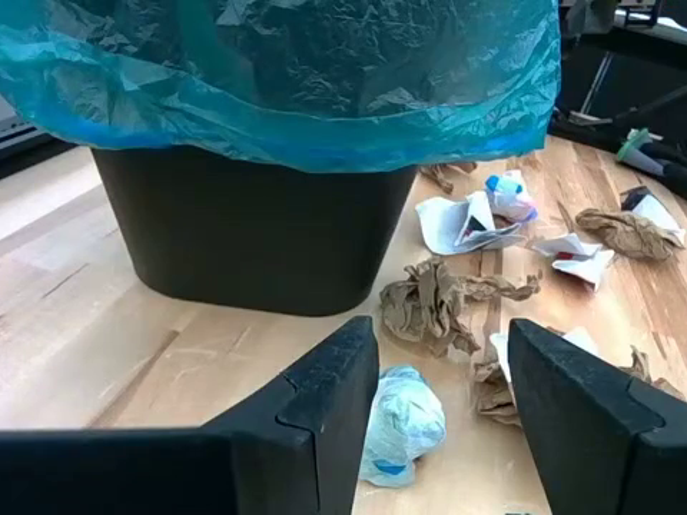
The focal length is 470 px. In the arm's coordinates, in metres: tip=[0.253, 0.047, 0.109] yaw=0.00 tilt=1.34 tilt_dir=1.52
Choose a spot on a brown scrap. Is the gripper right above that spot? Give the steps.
Brown scrap: pixel (627, 231)
Going straight down, the gripper lands: below the image
Gap right in the image ≈ 0.216 m
Gap up in the image ≈ 0.289 m
Image right, in the arm's axes = (cos(yaw), sin(yaw)) = (cos(0.00), sin(0.00)) = (1.000, 0.000)
Image up, in the arm's axes = (-sin(yaw), cos(yaw)) = (0.000, 1.000)
Move = gap right × image right + gap up × image up = 0.216 × (1.000, 0.000) + 0.289 × (0.000, 1.000) = (0.216, 0.289) m
New position = tip + move = (0.253, 0.047) + (0.216, 0.289) = (0.469, 0.336) m
Distance to move = √(0.216² + 0.289²) = 0.361 m
Lined up (within 0.02 m)? 0.361 ≥ 0.02, so no
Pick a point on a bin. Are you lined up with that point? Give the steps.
Bin: pixel (255, 236)
Going straight down, the gripper lands: below the image
Gap right in the image ≈ -0.075 m
Gap up in the image ≈ 0.119 m
Image right, in the arm's axes = (cos(yaw), sin(yaw)) = (cos(0.00), sin(0.00)) = (1.000, 0.000)
Image up, in the arm's axes = (-sin(yaw), cos(yaw)) = (0.000, 1.000)
Move = gap right × image right + gap up × image up = -0.075 × (1.000, 0.000) + 0.119 × (0.000, 1.000) = (-0.075, 0.119) m
New position = tip + move = (0.253, 0.047) + (-0.075, 0.119) = (0.178, 0.166) m
Distance to move = √((-0.075)² + 0.119²) = 0.141 m
Lined up (within 0.02 m)? 0.141 ≥ 0.02, so no
